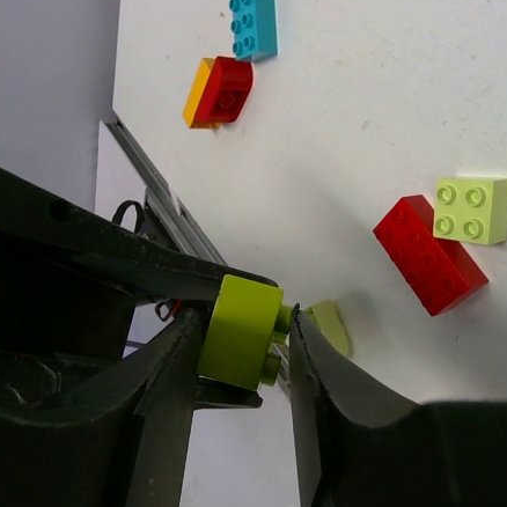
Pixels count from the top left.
Question: Does nudging the yellow lego at pixel (204,70) toward the left edge of the picture mean closing in on the red lego at pixel (435,266) sideways?
Answer: no

Question: In which direction, leftward or rightward from the camera, would a sideways sweep of the yellow lego at pixel (204,70) bring it into contact with the red lego at pixel (435,266)?
Answer: rightward

Question: Would it be correct to say the red lego at pixel (435,266) sits farther from the lens than the yellow lego at pixel (204,70)?
Answer: no

